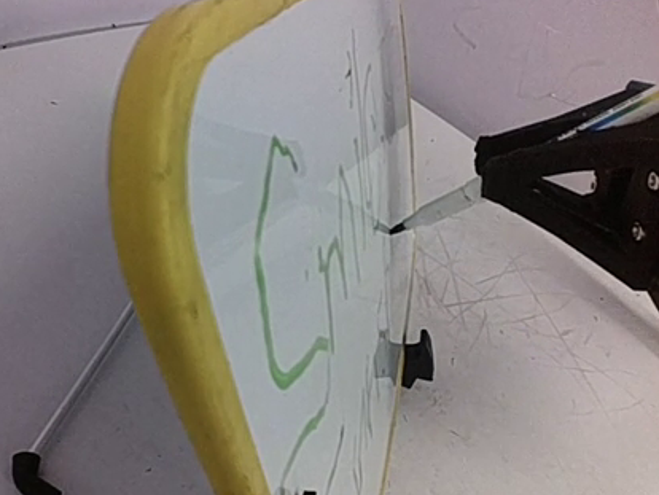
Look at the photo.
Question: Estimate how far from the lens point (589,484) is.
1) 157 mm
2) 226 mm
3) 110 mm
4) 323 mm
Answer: 4

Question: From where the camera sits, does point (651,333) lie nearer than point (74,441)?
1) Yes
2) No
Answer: 2

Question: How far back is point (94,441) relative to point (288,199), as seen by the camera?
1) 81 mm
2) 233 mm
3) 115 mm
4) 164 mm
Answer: 3

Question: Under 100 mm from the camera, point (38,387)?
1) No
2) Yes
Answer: 1

